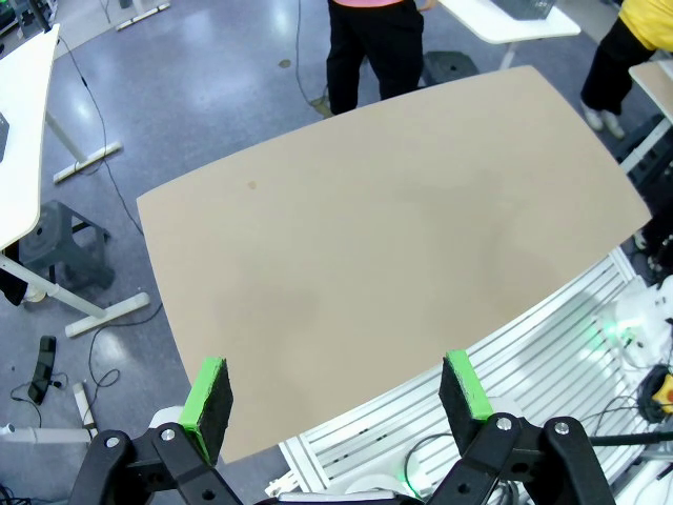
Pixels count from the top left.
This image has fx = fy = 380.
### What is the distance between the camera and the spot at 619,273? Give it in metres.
0.876 metres.

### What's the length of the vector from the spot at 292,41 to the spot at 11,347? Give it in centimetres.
256.9 centimetres.

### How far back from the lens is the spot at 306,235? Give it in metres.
0.756 metres.

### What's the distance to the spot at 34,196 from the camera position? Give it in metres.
0.801 metres.

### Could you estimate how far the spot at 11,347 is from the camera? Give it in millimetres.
1486 millimetres.

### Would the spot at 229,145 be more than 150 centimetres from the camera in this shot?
Yes.

